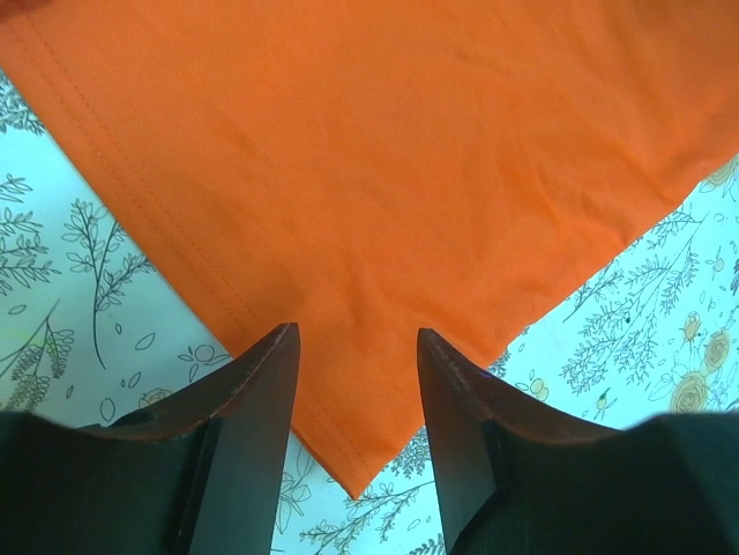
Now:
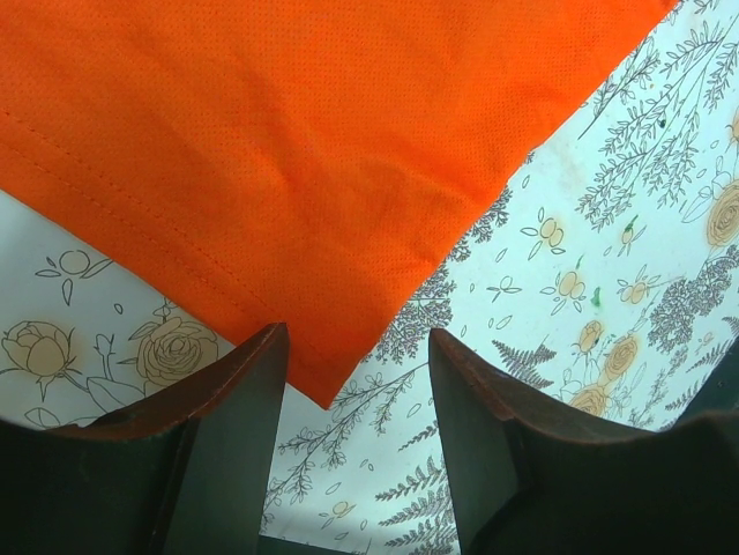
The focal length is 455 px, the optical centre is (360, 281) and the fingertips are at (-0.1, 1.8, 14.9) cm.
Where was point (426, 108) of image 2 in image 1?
[455, 287]
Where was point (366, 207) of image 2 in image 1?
[405, 348]
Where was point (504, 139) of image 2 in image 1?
[507, 315]
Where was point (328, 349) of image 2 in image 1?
[358, 444]
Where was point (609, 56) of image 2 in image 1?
[585, 269]
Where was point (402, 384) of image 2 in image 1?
[408, 497]
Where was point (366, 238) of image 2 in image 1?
[401, 370]
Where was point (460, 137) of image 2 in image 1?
[476, 310]
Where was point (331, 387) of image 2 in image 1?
[357, 477]
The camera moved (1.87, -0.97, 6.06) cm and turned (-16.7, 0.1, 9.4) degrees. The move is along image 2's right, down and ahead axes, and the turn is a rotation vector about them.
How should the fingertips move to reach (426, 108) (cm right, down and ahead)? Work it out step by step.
Same point in image 1: (455, 287)
Lens distortion: small
Without the rotation = (455, 287) rotated by (16.7, -0.1, -9.4) degrees = (447, 135)
Parallax in y = 135 - 108 = 27 px
Pixels from centre = 135 - 281 = -146 px
Depth = (focal length × move down - pixels from centre × move ahead) / parallax = (455 × (-0.97) - (-146) × 6.06) / 27 = (-441.35 - (-884.76)) / 27 = 443.41 / 27 = 16.4 cm
Right of the camera = (x - centre x) × depth / focal length = (426 - 360) × 16.4 / 455 = 2.4 cm
Down from the camera = (y - centre y) × depth / focal length = (108 - 281) × 16.4 / 455 = -6.2 cm
Offset = (right, down, depth) - fingertips = (2.4, -6.2, 16.4) - (-0.1, 1.8, 14.9) = (2.5, -8.0, 1.5) cm
Between the fingers? no
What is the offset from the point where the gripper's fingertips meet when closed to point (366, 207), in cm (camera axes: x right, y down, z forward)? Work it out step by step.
Same point in image 1: (405, 348)
Lens distortion: small
Without the rotation = (405, 348) rotated by (16.7, -0.1, -9.4) degrees = (404, 207)
Parallax in x = 404 - 366 = 38 px
Pixels from centre = 404 - 360 = 44 px
Depth = (focal length × move right - pixels from centre × move ahead) / parallax = (455 × 1.87 - 44 × 6.06) / 38 = (850.85 - 266.64) / 38 = 584.21 / 38 = 15.4 cm
Right of the camera = (x - centre x) × depth / focal length = (366 - 360) × 15.4 / 455 = 0.2 cm
Down from the camera = (y - centre y) × depth / focal length = (207 - 281) × 15.4 / 455 = -2.5 cm
Offset = (right, down, depth) - fingertips = (0.2, -2.5, 15.4) - (-0.1, 1.8, 14.9) = (0.3, -4.3, 0.5) cm
Between the fingers? no
